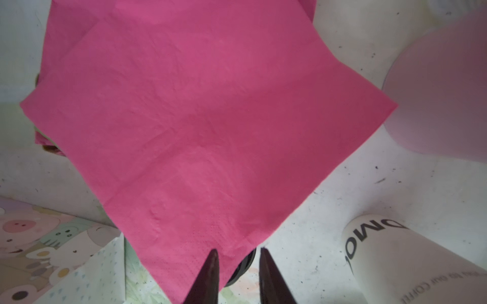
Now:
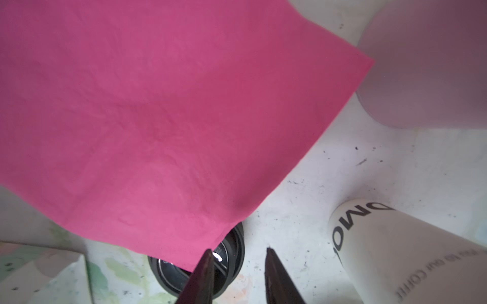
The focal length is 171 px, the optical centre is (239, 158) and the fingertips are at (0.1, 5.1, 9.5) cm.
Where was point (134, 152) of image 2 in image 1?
[180, 153]
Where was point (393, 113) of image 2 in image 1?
[415, 140]
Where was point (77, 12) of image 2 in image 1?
[151, 35]
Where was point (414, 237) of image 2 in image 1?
[423, 255]
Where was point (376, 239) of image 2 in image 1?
[388, 252]
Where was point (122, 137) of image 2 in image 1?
[172, 140]
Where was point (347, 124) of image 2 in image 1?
[369, 145]
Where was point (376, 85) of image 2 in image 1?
[401, 114]
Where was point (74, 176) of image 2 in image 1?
[125, 165]
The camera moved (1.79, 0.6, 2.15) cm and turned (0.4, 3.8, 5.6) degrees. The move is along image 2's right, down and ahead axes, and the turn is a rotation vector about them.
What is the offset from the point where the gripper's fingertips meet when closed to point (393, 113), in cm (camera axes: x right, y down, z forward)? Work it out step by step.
Same point in image 1: (415, 140)
Lens distortion: small, but non-square pixels can throw off triangulation
Estimated depth ~ 13.5 cm
Right of the camera ~ 12.2 cm
Down from the camera ~ -3.4 cm
From the fingertips = (right, down, depth) - fingertips = (12.2, -3.4, 13.5) - (0.1, 5.1, 9.5) = (12.1, -8.5, 4.0) cm
Between the fingers? no
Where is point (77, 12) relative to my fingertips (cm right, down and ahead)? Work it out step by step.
Same point in image 1: (151, 35)
Lens distortion: small
Corrected for the turn = (151, 35) rotated by (-0.4, -3.8, -5.6) degrees = (124, 42)
Shift in x = 124 - 77 = 47 px
Pixels from centre = 124 - 239 = -115 px
Depth = (focal length * move right - pixels from centre * move ahead) / shift = (171 * 1.79 - (-115) * 2.15) / 47 = (306.09 - (-247.25)) / 47 = 553.34 / 47 = 11.8 cm
Right of the camera ~ -11.1 cm
Down from the camera ~ -9.5 cm
From the fingertips = (right, down, depth) - fingertips = (-11.1, -9.5, 11.8) - (0.1, 5.1, 9.5) = (-11.2, -14.6, 2.3) cm
Between the fingers? no
